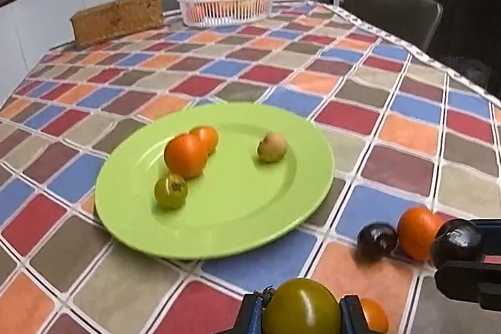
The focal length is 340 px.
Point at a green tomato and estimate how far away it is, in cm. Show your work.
Pixel: (301, 315)
Endpoints: (262, 316), (340, 316)
Apparent span = 340 - 262 = 78 px
Actual span ~ 2.7 cm
Depth = focal length * actual span / apparent span = 340 * 2.7 / 78 = 11.8 cm
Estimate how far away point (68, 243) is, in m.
0.251
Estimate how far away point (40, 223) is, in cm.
26.6
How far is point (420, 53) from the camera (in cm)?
60.7
